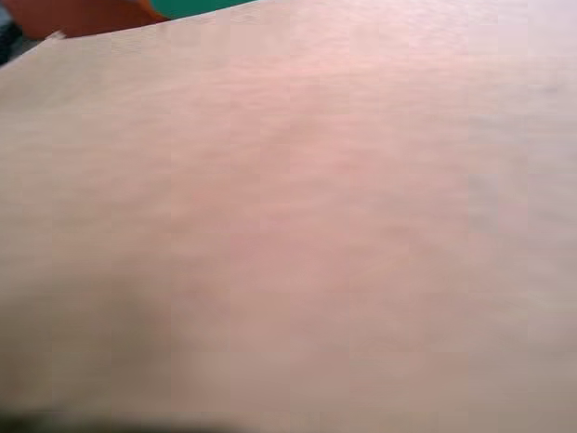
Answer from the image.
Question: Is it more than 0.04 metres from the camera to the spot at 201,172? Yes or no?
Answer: Yes.

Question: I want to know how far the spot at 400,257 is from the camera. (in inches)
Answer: The depth is 2.6 inches.

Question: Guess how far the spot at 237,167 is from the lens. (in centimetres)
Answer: It's 8.1 centimetres away.

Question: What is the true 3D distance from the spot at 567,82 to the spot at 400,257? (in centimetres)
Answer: Around 6.6 centimetres, point to point.

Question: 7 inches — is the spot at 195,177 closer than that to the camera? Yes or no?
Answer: Yes.

